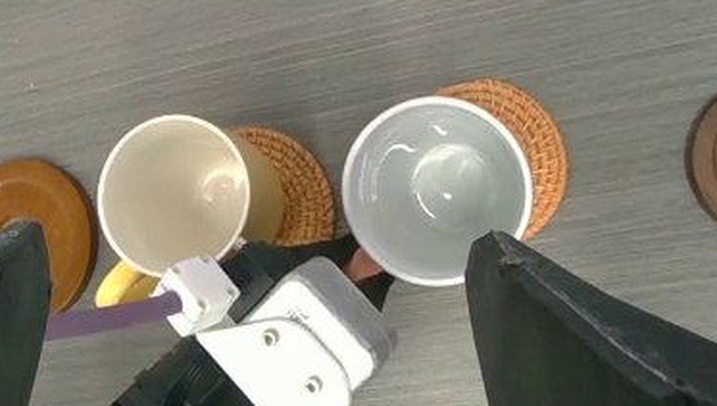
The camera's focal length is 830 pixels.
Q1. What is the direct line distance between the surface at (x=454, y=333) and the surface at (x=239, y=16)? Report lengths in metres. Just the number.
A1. 0.234

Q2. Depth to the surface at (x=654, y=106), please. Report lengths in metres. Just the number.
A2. 0.467

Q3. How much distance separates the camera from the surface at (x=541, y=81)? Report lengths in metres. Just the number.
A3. 0.480

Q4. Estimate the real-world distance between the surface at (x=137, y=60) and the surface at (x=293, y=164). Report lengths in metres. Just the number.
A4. 0.130

